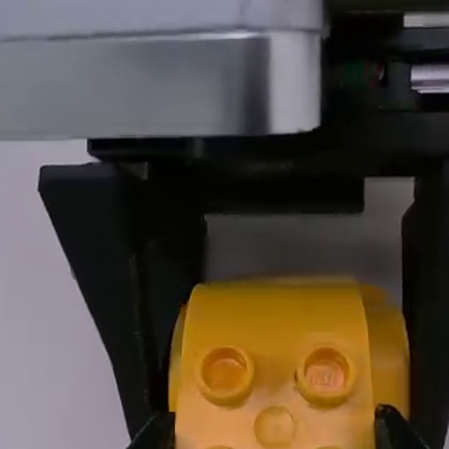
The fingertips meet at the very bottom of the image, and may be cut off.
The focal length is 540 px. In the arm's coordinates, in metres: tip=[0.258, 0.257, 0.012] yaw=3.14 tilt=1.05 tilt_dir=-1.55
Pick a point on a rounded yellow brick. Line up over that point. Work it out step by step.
Rounded yellow brick: at (276, 426)
Spot straight below the gripper: (274, 440)
Gap right in the image ≈ 0.001 m
Gap up in the image ≈ -0.001 m
Image right, in the arm's axes = (cos(yaw), sin(yaw)) = (cos(3.14), sin(3.14)) = (-1.000, 0.002)
Image up, in the arm's axes = (-sin(yaw), cos(yaw)) = (-0.002, -1.000)
Move = gap right · image right + gap up · image up = 0.001 · (-1.000, 0.002) + (-0.001) · (-0.002, -1.000) = (-0.001, 0.001) m
New position = tip + move = (0.258, 0.257) + (-0.001, 0.001) = (0.257, 0.258) m
Length of the move = √((-0.001)² + 0.001²) = 0.001 m
Already lined up (within 0.02 m)? 0.001 < 0.02, so yes
